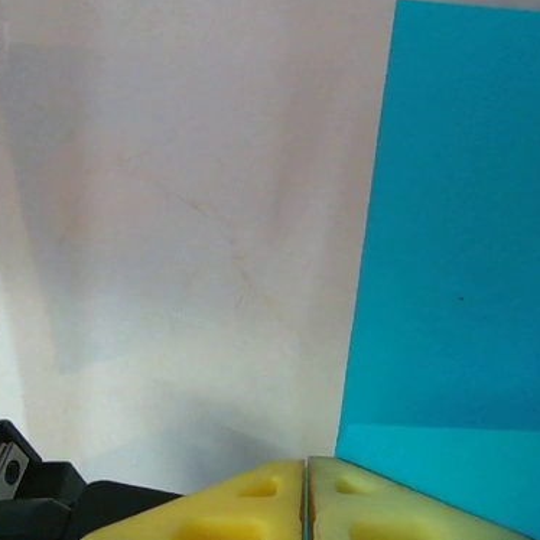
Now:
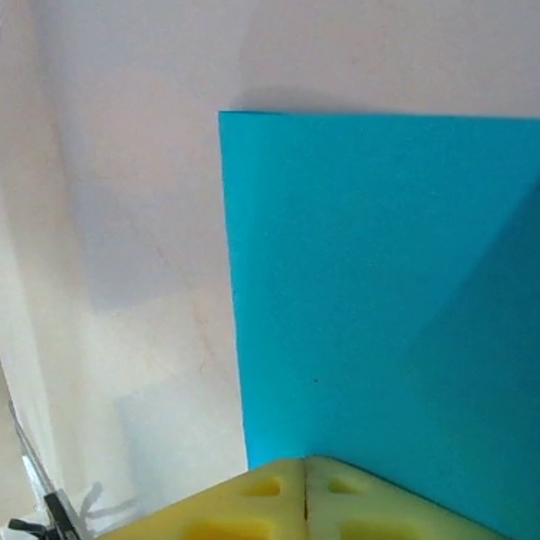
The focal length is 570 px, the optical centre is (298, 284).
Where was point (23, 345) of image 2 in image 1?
out of view
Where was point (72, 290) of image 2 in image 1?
[77, 291]
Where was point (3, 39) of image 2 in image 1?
[14, 62]
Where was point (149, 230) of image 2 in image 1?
[183, 189]
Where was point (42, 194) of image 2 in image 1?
[48, 202]
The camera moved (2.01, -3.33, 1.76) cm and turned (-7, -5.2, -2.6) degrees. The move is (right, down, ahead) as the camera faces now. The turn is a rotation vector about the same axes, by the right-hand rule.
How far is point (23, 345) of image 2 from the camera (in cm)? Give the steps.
Match in image 1: out of view, so can't triangulate
Depth by eye ≈ 42.2 cm
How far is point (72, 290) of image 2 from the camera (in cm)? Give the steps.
Match in image 1: (77, 291)
Lens distortion: small
With the camera's turn undone = (77, 291) rotated by (7, 5.2, 2.6) degrees = (135, 213)
Shift in y = 213 - 290 = -77 px
Pixels from centre = 213 - 284 = -71 px
Depth = (focal length * move down - pixels from centre * move ahead) / shift = (570 * (-3.33) - (-71) * 1.76) / (-77) = (-1898.1 - (-124.96)) / (-77) = -1773.14 / (-77) = 23.0 cm
